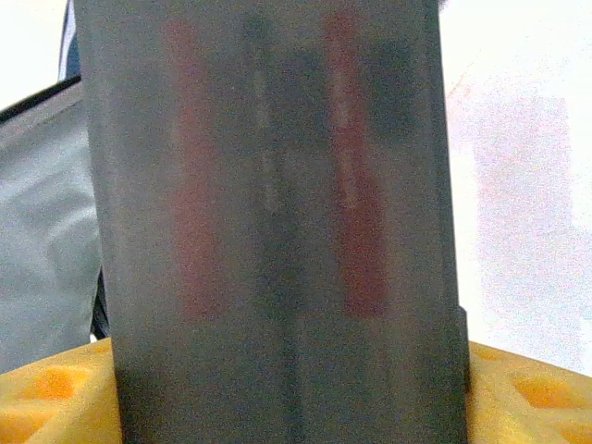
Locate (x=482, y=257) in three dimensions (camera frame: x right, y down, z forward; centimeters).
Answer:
(9.0, 1.7, 17.3)

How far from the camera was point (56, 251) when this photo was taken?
323 millimetres

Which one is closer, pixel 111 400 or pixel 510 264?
pixel 111 400

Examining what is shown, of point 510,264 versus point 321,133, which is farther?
point 510,264

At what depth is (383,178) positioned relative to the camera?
2.71 inches

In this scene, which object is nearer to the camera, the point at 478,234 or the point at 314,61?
the point at 314,61

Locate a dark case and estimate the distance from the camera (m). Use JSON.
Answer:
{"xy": [268, 213], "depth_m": 0.068}

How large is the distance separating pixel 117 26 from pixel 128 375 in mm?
67

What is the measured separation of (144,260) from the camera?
70 millimetres

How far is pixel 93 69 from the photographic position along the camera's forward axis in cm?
6.9

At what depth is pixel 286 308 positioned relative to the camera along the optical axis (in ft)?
0.227

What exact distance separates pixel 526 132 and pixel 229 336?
0.511 feet

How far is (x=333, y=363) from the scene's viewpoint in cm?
7.0

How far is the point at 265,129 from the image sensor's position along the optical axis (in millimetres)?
68

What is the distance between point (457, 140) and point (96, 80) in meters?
0.160

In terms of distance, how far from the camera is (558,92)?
0.149 m

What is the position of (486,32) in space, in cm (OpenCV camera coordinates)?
(8.8, -8.7, 16.4)
